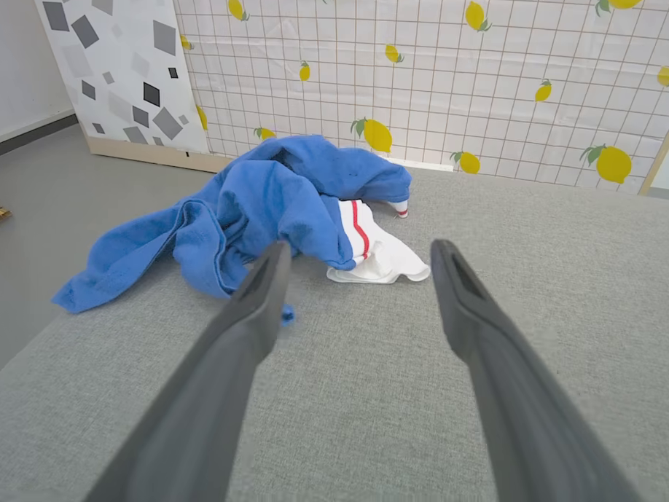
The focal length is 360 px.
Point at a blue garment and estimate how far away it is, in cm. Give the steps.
Pixel: (264, 202)
Edges: (90, 253), (410, 182)
Apparent span = sqrt((410 - 90)^2 + (253 - 182)^2) = 328 px
True span ≈ 29.2 cm
Distance = focal length * true span / apparent span = 360 * 29.2 / 328 = 32.0 cm
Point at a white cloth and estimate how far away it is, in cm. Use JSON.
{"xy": [387, 260], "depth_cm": 28.9}
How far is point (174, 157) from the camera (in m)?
1.26
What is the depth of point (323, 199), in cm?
33.4
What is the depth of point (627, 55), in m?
0.72
